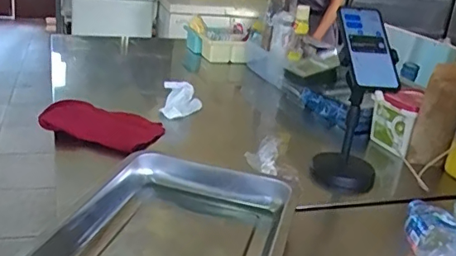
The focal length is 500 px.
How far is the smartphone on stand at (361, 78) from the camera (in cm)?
88.4
